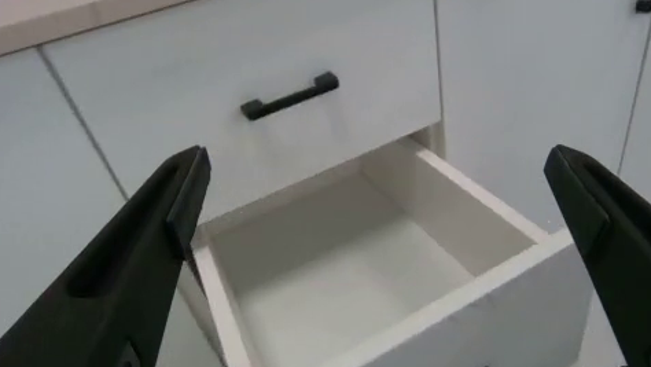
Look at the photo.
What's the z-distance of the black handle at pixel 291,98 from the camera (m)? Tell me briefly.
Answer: Its depth is about 0.464 m.
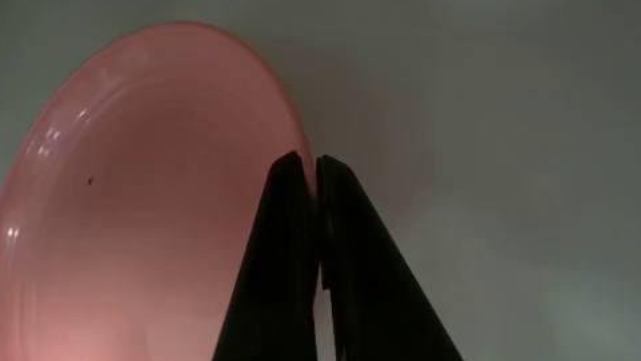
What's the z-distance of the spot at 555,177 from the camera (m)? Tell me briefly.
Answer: Its depth is about 0.168 m.
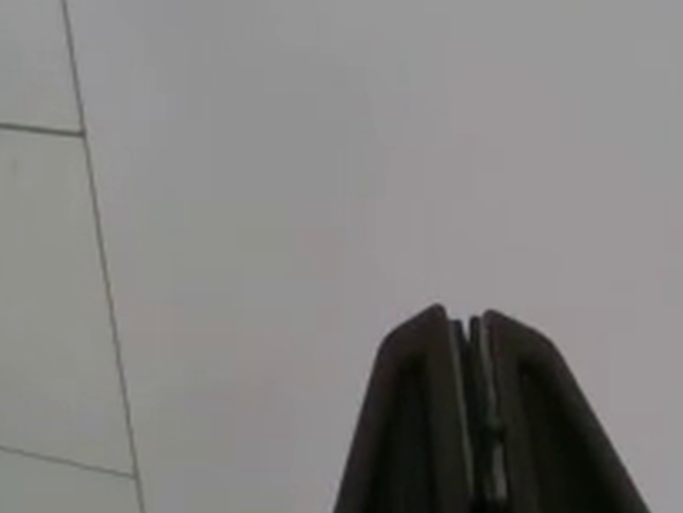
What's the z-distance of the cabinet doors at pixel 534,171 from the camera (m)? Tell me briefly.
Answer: Its depth is about 0.501 m.
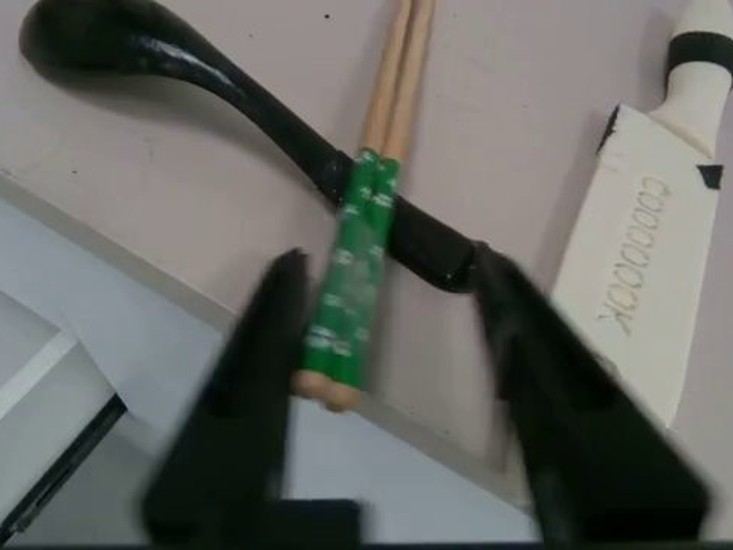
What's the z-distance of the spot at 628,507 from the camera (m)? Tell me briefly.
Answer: Its depth is about 0.063 m.
